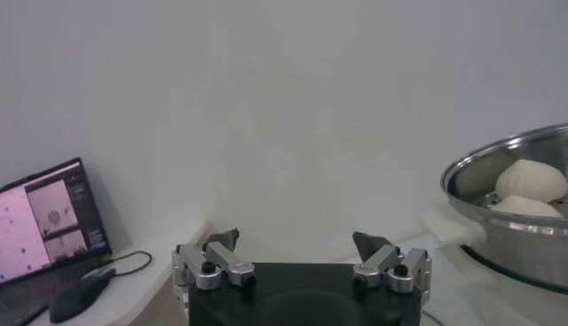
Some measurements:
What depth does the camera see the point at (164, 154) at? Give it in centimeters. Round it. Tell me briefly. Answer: From where the picture was taken, the point at (164, 154) is about 71 centimeters away.
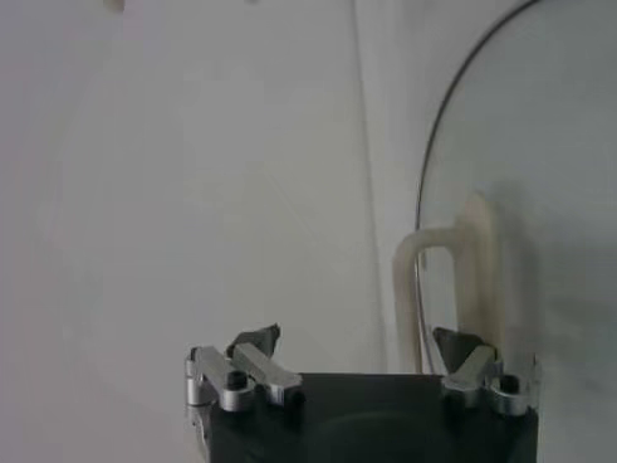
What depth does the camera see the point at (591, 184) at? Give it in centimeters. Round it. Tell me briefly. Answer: From where the picture was taken, the point at (591, 184) is about 16 centimeters away.
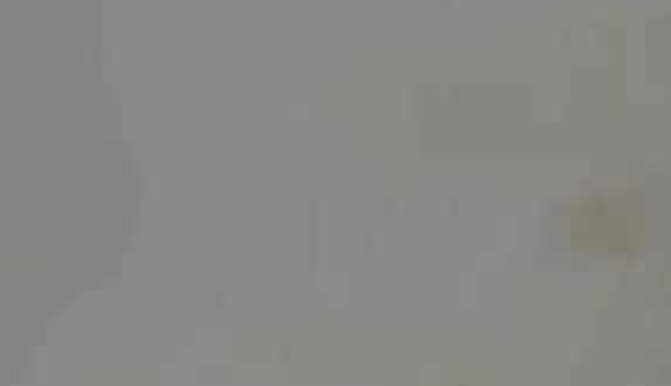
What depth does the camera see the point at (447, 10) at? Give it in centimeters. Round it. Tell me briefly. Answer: From where the picture was taken, the point at (447, 10) is about 68 centimeters away.
